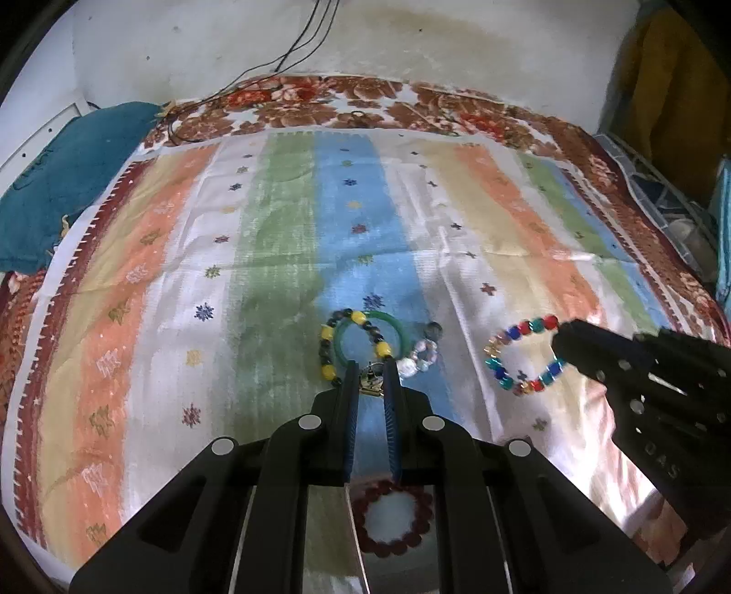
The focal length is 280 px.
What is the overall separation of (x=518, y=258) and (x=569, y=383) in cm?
19.2

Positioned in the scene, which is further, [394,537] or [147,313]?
[147,313]

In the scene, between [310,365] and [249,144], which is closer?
[310,365]

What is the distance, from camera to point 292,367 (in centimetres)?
25.2

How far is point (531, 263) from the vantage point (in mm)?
369

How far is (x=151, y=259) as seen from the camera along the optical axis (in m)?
0.30

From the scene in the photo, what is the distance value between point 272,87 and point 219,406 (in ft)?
2.84

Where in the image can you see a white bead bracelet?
[418,361]

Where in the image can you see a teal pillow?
[69,183]

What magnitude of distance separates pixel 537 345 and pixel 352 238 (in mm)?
270

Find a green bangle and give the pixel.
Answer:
(403, 340)

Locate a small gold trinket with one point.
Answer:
[373, 378]

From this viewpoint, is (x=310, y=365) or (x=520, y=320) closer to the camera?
(x=310, y=365)

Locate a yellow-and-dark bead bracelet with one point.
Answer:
(328, 341)

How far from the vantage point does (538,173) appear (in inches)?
22.99

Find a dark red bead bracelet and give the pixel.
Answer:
[393, 519]

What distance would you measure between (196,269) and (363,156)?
0.36m

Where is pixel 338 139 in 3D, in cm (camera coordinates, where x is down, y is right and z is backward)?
(-34.5, -6.7, -52.5)

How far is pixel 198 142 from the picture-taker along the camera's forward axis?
0.51 meters

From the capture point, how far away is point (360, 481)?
0.20m

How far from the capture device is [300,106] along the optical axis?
0.61 metres

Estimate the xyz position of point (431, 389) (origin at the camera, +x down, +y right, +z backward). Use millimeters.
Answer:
(83, 59, -254)

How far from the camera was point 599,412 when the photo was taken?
24.2 centimetres
